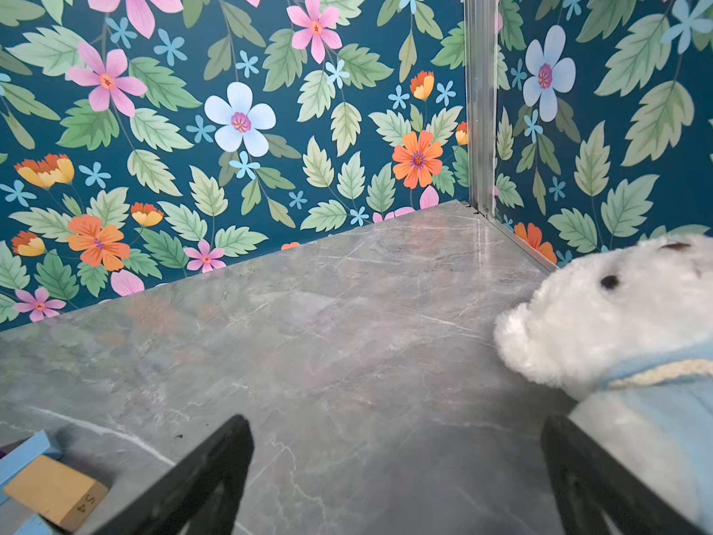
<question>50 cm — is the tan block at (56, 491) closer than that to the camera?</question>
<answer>yes</answer>
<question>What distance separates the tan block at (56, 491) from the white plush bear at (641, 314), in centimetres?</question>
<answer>39.3</answer>
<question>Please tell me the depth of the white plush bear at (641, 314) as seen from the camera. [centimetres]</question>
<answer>13.9</answer>
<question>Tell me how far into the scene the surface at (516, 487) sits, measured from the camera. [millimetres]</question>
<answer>174</answer>
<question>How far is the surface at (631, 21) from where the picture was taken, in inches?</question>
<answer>8.9</answer>
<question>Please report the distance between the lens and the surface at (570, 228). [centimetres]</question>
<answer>34.1</answer>
